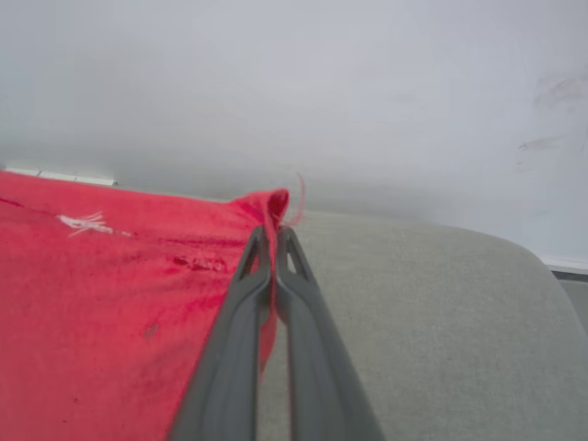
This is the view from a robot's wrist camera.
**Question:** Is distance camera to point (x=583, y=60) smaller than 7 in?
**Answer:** no

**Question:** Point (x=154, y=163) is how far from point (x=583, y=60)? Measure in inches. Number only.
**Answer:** 24.4

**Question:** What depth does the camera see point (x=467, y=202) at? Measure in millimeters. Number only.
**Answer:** 544

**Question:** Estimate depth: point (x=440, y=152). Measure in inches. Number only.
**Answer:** 18.2

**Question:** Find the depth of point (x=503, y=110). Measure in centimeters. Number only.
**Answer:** 39.9

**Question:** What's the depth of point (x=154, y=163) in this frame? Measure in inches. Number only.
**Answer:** 21.0

